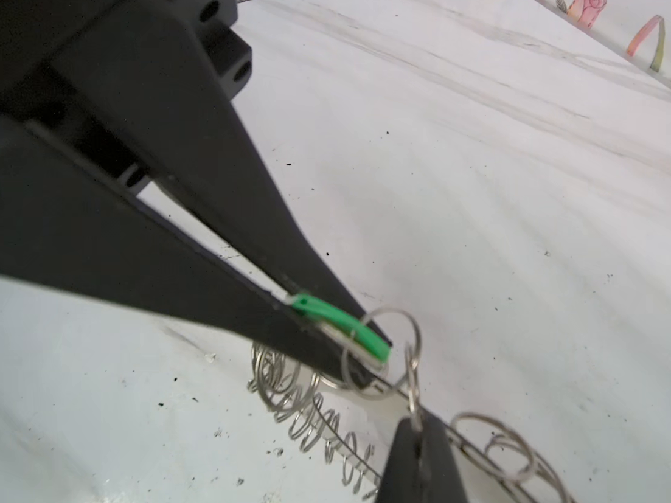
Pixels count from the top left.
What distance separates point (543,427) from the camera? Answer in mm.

245 mm

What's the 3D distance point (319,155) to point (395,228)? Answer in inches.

4.2 in

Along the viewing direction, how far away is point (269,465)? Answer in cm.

26.0 cm

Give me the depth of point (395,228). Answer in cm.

33.6 cm

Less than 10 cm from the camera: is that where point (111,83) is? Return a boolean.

true

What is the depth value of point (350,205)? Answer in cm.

35.4 cm

